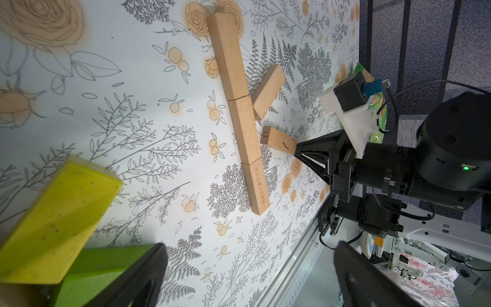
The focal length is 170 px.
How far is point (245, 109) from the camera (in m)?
0.199
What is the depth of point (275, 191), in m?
0.284
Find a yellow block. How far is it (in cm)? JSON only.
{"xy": [53, 215], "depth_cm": 9.1}
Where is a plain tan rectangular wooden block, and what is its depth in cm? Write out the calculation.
Location: (270, 85)
Opposite edges: (257, 86), (275, 97)
Size in pixels = √((275 - 257)² + (97 - 86)²) = 21 px
Actual size ≈ 2.8 cm
Distance from the camera = focal length · actual size / size in pixels = 170 · 2.8 / 21 = 22.7 cm
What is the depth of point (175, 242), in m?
0.172
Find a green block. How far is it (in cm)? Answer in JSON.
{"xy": [99, 264], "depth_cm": 11.4}
